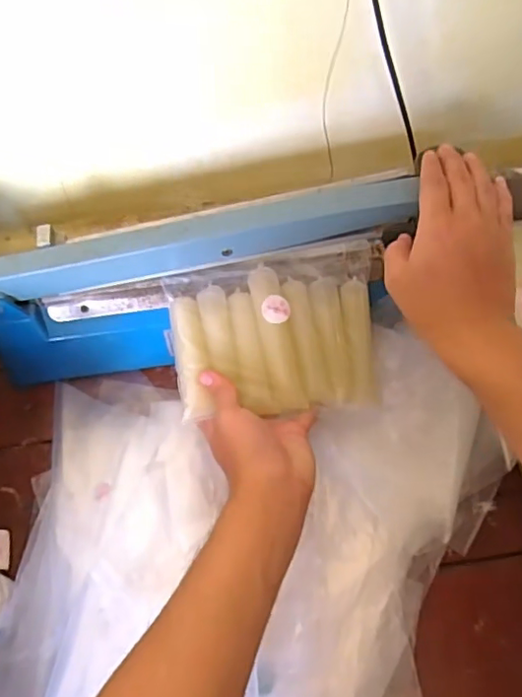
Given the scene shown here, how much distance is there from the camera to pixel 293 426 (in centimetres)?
47.6

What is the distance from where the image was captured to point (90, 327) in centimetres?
53.6

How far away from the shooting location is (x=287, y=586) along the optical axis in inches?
18.21

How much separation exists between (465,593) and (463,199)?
0.997ft

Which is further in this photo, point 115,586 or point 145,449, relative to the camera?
point 145,449

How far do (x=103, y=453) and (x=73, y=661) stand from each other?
0.16 metres

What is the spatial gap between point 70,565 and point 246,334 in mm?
231

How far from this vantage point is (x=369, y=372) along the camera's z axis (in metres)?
0.52

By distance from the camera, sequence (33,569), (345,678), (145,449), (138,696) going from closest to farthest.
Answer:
(138,696) < (345,678) < (33,569) < (145,449)

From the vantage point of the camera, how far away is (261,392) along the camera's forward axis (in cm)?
49.3

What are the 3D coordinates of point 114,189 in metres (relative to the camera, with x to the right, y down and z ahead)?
(-0.146, -0.159, 0.587)

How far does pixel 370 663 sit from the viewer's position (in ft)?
1.41

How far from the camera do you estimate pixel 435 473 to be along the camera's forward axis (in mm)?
503

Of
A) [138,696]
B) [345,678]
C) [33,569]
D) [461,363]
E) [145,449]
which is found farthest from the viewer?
[145,449]

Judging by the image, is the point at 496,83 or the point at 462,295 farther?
the point at 496,83

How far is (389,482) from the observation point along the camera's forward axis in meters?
0.50

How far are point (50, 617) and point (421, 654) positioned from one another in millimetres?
284

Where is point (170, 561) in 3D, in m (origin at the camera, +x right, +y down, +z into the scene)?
(-0.070, 0.166, 0.462)

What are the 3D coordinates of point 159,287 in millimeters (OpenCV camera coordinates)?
(-91, -55, 523)

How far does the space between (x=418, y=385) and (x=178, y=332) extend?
0.22 meters

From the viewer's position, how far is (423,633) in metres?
0.45

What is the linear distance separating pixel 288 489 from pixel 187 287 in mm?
203

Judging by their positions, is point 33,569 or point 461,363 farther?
point 33,569
